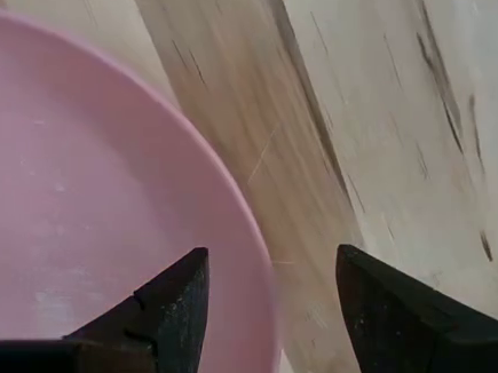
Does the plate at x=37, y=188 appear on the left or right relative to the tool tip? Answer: Left.
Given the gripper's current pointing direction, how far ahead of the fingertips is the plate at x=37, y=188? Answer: Approx. 3.8 centimeters.
